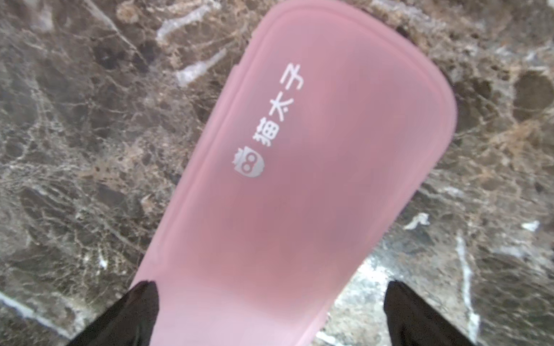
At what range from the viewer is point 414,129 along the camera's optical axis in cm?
8.1

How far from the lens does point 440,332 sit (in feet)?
0.242

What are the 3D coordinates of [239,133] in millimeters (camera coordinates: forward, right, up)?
(80, -13, 12)

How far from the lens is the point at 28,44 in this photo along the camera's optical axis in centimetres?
9.3

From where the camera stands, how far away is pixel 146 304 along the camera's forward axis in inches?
3.47

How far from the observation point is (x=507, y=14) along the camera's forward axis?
8.5 centimetres

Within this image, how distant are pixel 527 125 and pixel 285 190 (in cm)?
9.8

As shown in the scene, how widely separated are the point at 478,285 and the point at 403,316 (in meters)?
0.052

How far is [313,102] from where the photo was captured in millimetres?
77

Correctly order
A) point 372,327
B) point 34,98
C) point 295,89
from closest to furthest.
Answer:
point 295,89 → point 34,98 → point 372,327

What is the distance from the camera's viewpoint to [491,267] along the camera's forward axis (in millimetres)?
112

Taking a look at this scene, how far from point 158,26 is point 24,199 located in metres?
0.101

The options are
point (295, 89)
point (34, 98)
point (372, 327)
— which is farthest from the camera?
point (372, 327)

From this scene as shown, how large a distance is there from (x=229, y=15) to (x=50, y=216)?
0.398 ft

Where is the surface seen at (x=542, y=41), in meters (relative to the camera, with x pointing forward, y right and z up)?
(0.087, 0.096, 0.045)

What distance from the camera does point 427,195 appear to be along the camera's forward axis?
10.4cm

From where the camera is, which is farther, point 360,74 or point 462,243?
point 462,243

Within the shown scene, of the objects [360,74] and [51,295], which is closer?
[360,74]

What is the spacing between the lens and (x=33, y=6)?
0.292ft

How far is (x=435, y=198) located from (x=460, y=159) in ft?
0.057

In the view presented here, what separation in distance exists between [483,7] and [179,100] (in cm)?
11.8

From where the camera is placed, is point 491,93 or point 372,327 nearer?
point 491,93

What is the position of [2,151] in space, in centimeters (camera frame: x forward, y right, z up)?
(10.6, -12.6, 1.0)
